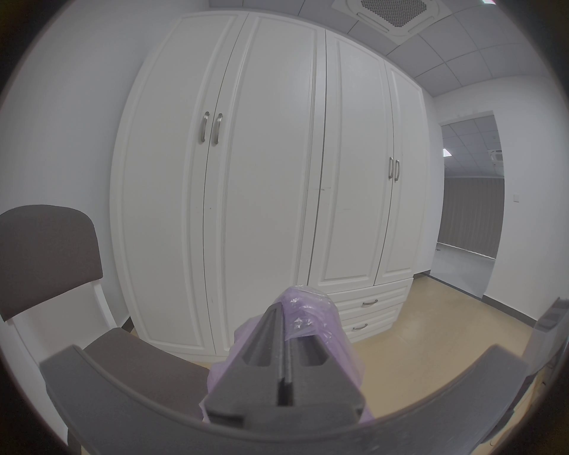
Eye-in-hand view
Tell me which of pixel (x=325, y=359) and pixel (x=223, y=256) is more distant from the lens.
Pixel (x=223, y=256)

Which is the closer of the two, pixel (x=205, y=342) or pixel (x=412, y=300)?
Pixel (x=205, y=342)

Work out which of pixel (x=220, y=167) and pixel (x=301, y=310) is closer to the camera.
Pixel (x=301, y=310)

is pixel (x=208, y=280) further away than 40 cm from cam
Yep

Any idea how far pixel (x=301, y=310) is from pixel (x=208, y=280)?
53.7 cm

